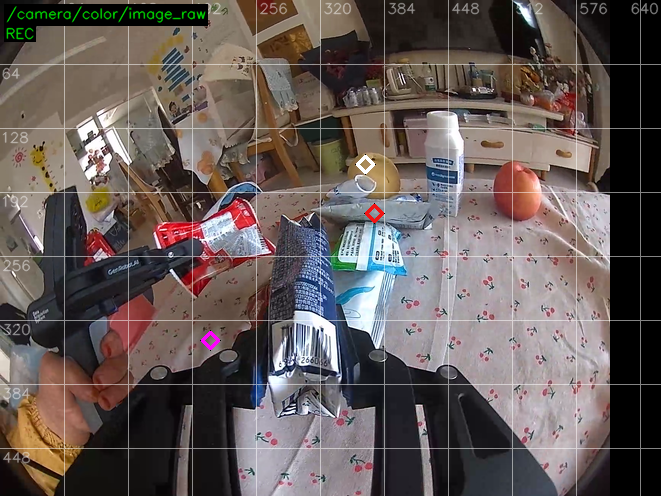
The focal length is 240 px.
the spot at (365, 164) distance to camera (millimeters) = 309
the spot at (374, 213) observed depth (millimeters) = 242
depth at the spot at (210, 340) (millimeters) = 249
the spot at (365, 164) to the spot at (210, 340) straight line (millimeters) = 307
